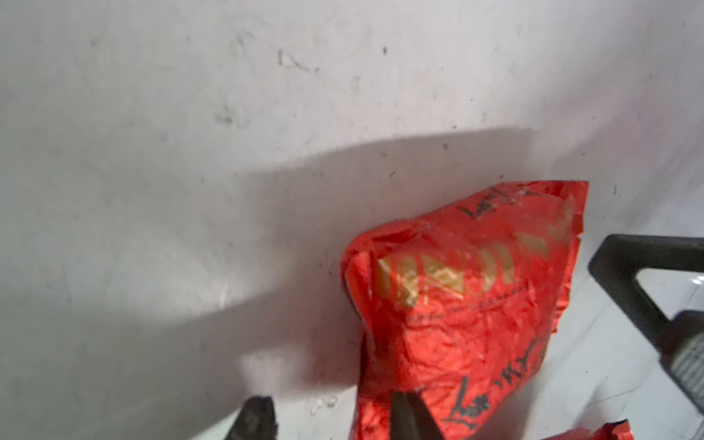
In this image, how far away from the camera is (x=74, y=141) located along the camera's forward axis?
0.210 ft

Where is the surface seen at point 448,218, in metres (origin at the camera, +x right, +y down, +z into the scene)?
(0.025, -0.001, 0.117)

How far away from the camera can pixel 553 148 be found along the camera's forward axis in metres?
0.154

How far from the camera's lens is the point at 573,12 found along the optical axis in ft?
0.453

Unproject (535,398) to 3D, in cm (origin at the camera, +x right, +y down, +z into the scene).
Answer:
(8.0, 7.3, 21.1)

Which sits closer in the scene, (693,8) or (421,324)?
(421,324)

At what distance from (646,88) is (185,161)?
0.200 meters

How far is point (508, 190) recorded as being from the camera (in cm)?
13.2

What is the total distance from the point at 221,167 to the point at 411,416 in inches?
2.25

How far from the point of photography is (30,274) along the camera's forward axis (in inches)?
2.64

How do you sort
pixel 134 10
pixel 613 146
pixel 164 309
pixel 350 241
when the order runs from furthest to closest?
pixel 613 146 → pixel 350 241 → pixel 164 309 → pixel 134 10

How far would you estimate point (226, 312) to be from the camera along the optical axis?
93mm

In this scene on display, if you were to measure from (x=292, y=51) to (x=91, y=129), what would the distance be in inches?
1.49

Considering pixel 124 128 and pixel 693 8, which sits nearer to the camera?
pixel 124 128

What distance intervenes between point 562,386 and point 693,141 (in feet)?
0.489

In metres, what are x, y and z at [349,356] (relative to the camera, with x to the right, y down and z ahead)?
(-0.001, 0.033, 0.123)

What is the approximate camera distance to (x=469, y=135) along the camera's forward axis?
0.123m

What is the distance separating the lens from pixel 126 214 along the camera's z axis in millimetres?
73

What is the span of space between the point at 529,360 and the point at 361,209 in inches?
2.44

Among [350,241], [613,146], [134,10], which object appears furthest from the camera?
[613,146]

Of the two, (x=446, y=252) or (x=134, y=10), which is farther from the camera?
(x=446, y=252)

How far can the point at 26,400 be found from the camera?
0.240 ft

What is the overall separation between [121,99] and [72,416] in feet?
0.177
